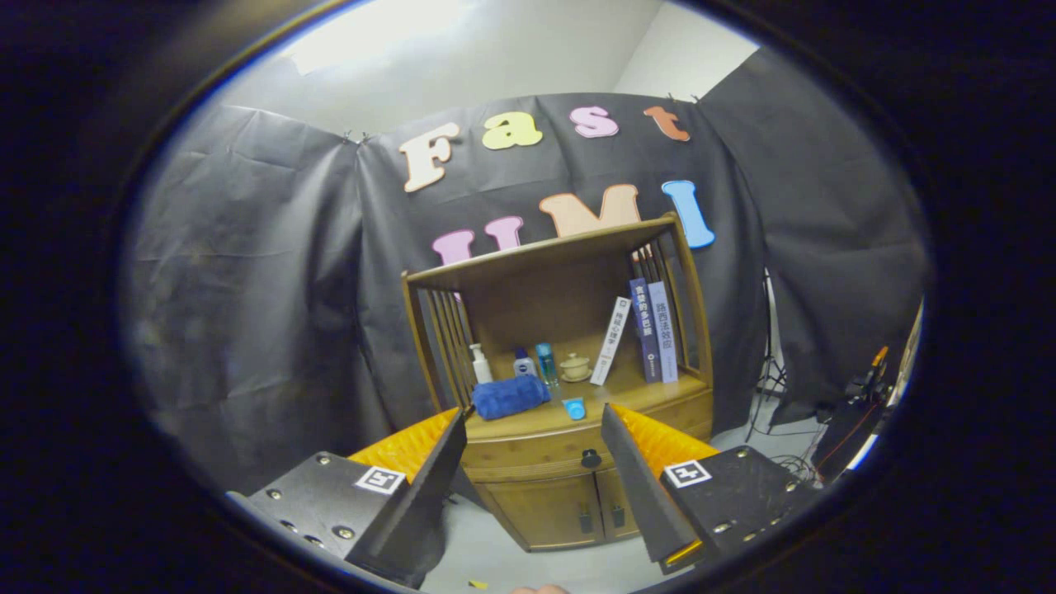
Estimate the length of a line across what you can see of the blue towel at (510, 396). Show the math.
Actual size ≈ 17.3 cm
Opposite edges: (474, 403), (547, 389)
Size in pixels = √((547 − 474)² + (403 − 389)²) = 74 px
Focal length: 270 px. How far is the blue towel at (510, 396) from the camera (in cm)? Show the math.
Distance = focal length × actual size ÷ size in pixels = 270 × 17.3 ÷ 74 = 63.1 cm
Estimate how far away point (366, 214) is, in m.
0.856
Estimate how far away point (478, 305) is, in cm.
85.9
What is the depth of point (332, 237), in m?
0.722
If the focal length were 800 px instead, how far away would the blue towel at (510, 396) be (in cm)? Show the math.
Distance = focal length × actual size ÷ size in pixels = 800 × 17.3 ÷ 74 = 187.0 cm
